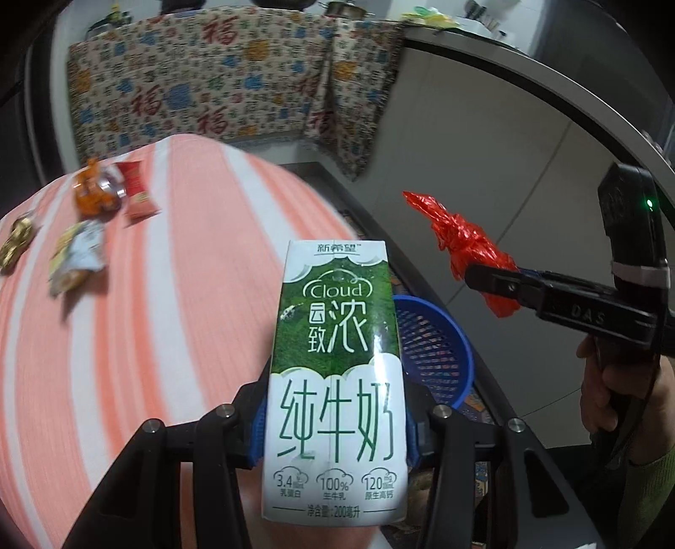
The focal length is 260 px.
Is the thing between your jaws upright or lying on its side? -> Upright
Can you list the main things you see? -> Milk carton, small wrapped packets, striped tablecloth, blue basket, red plastic, another gripper
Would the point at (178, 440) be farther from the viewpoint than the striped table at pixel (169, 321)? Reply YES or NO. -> NO
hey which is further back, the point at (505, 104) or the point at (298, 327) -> The point at (505, 104)
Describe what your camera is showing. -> You are holding a green and white milk carton beside a striped table with small packets on it, while a hand-held gripper on the right holds some red plastic.
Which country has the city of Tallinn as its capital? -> Estonia
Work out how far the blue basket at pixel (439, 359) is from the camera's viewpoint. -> 53.6 cm
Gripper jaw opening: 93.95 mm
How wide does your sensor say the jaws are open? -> The jaw opening reads 93.95 mm.
